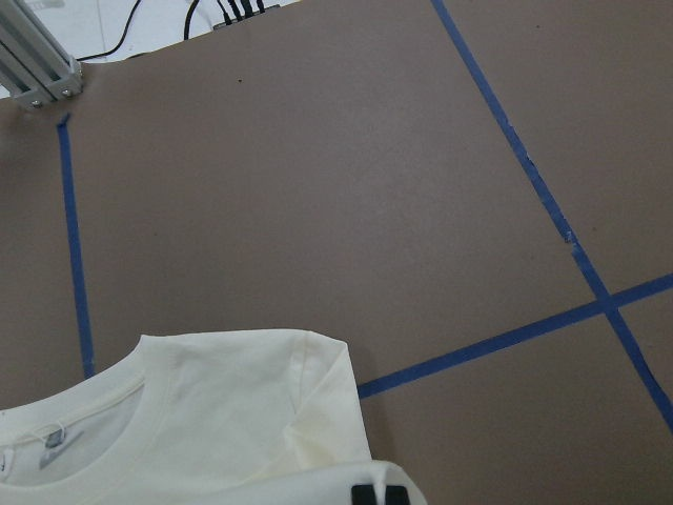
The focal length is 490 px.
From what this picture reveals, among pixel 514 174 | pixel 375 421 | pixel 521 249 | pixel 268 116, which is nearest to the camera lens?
pixel 375 421

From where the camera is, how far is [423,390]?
353mm

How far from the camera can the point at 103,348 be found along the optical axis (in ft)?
1.296

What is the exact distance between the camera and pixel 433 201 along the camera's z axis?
0.410 m

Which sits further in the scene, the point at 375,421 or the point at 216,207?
the point at 216,207

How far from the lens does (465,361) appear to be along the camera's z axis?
357 mm

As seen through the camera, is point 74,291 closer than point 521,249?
No

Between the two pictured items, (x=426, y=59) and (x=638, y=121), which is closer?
(x=638, y=121)

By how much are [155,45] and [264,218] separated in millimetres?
394

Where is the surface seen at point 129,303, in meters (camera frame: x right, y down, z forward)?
(-0.174, 0.044, 0.407)

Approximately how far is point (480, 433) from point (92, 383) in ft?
0.974

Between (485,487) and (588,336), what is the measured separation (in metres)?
0.131

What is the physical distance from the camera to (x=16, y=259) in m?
0.437

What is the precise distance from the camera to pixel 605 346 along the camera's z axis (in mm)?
349

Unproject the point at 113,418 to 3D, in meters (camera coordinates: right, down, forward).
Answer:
(-0.171, 0.127, 0.370)

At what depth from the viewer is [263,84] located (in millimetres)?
480

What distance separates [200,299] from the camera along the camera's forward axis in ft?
1.318

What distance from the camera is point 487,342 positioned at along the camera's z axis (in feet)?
1.182

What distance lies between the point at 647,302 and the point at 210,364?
33.1 cm

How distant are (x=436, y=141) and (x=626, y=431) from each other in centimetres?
26.5

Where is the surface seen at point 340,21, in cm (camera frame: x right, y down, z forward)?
(0.2, -23.6, 50.0)

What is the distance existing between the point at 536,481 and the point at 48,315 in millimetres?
400

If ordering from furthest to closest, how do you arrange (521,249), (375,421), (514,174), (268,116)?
1. (268,116)
2. (514,174)
3. (521,249)
4. (375,421)
